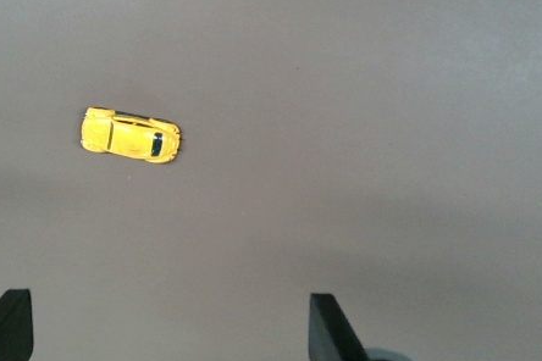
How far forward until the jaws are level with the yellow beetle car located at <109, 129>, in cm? 33.6 cm.
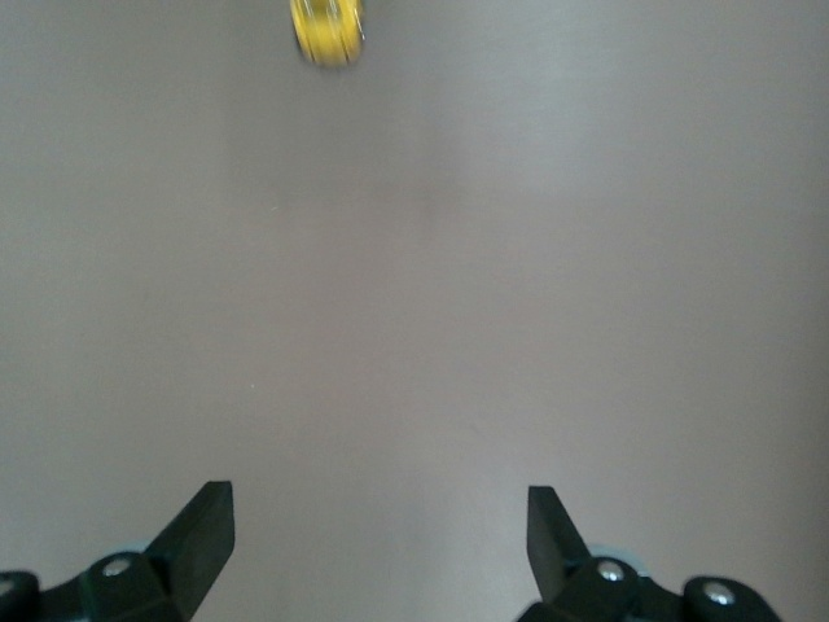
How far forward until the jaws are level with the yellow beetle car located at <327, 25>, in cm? 19.9 cm.
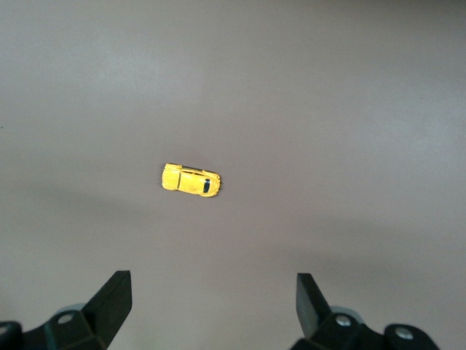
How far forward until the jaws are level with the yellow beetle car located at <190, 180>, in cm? 33.3 cm.
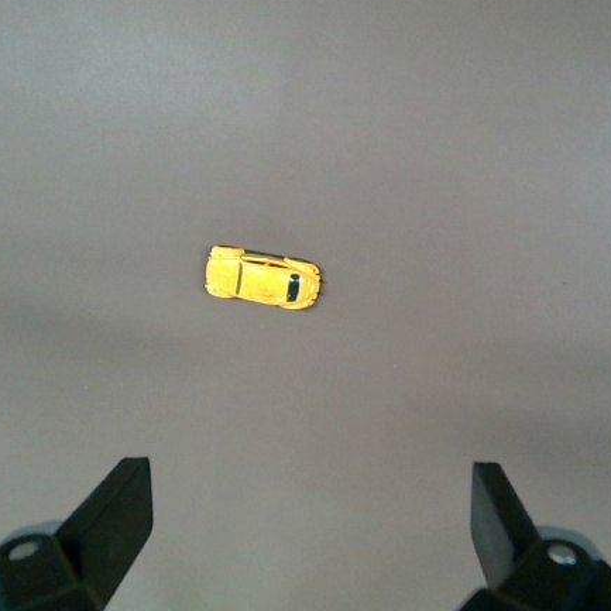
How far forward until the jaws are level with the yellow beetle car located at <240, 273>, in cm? 33.3 cm.
